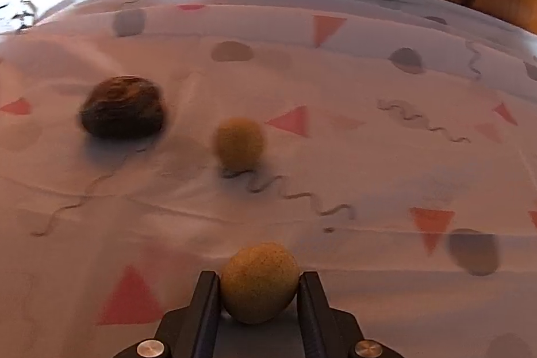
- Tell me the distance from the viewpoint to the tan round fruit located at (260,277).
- About 11.0 cm from the camera.
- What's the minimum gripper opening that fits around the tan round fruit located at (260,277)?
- About 2.9 cm.
